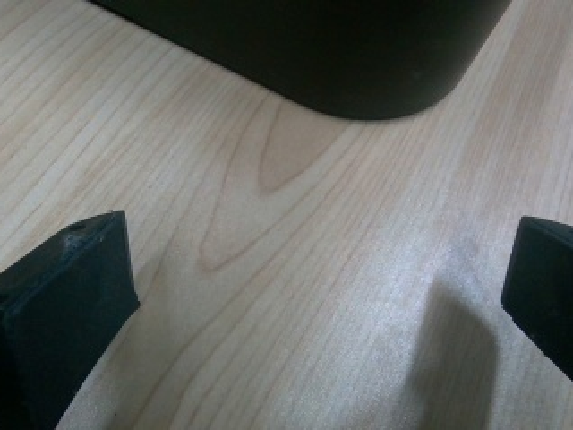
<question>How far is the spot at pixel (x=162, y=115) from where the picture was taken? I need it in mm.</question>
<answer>120 millimeters</answer>
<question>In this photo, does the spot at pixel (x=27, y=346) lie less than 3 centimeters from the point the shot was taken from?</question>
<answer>no</answer>
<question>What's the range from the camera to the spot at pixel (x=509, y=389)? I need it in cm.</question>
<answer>9.3 centimeters</answer>
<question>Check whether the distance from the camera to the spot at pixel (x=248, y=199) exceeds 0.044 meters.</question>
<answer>yes</answer>
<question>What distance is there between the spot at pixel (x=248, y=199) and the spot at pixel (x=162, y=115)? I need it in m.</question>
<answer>0.040 meters</answer>
